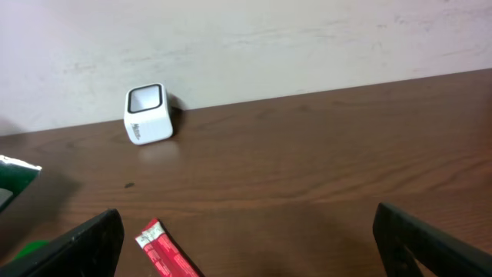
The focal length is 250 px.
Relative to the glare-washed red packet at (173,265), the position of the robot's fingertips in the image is higher.
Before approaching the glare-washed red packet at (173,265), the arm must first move 0.073 meters to the left and 0.155 meters down.
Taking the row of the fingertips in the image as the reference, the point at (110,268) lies below it.
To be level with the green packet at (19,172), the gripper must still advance 0.178 meters.
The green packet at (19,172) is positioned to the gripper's left.
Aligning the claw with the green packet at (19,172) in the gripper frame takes 0.270 meters to the left and 0.090 meters down.
